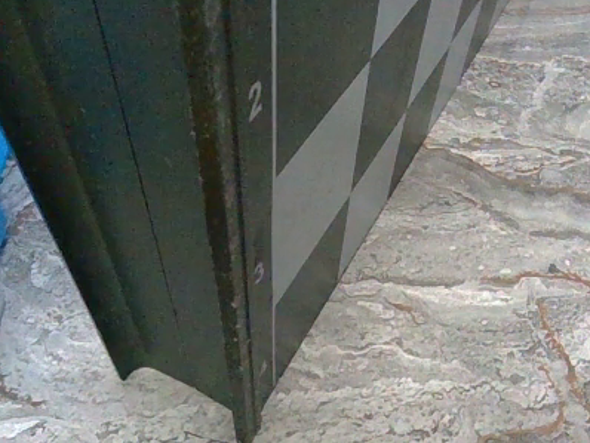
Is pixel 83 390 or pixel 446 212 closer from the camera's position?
pixel 83 390

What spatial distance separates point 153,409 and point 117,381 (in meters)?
0.01

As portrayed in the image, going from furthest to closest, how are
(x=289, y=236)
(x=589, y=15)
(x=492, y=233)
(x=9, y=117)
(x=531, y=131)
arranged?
(x=589, y=15), (x=531, y=131), (x=492, y=233), (x=289, y=236), (x=9, y=117)

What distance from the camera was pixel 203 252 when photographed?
0.10m

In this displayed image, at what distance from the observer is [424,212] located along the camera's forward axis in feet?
0.67

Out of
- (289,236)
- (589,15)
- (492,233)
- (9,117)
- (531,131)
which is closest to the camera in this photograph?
(9,117)

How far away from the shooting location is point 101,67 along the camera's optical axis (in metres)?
0.08

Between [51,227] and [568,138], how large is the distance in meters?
0.20

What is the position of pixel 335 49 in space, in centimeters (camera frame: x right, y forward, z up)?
(0.7, 9.9, 2.8)

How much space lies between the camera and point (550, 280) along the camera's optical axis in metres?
0.18

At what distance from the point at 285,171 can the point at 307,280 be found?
0.05 m

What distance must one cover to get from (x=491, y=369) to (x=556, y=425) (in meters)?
0.02

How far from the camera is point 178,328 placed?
0.13 m

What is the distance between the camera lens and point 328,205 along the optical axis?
13.2 cm

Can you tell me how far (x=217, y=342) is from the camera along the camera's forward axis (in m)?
0.12

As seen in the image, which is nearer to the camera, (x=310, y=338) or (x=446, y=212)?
(x=310, y=338)

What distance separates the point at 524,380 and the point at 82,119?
0.447 feet

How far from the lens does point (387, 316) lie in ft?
0.57

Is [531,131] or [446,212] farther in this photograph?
[531,131]

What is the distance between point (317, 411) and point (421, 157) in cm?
10.9

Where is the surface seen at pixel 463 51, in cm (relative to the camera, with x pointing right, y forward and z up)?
(6.3, 22.3, 6.4)

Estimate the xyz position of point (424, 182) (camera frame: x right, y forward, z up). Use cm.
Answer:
(4.7, 21.3, 1.4)

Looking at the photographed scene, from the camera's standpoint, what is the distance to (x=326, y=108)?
0.11m
